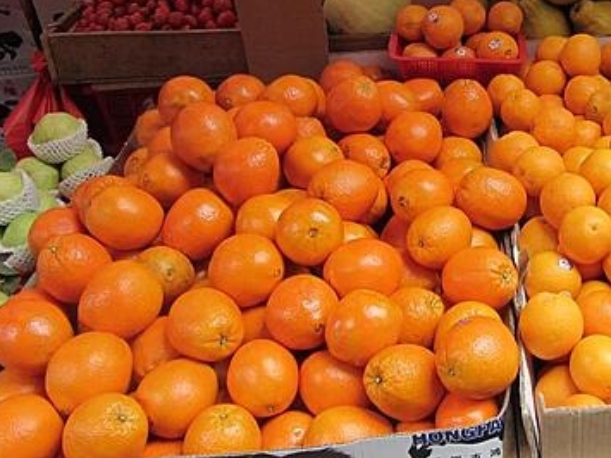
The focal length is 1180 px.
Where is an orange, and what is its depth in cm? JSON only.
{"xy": [346, 426], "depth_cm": 127.8}
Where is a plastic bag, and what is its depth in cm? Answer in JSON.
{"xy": [35, 109], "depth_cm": 204.4}
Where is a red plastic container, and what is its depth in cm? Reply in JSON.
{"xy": [455, 64], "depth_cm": 175.4}
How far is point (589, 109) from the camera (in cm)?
165.7
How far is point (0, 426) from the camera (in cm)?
126.1
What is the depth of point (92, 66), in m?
1.999
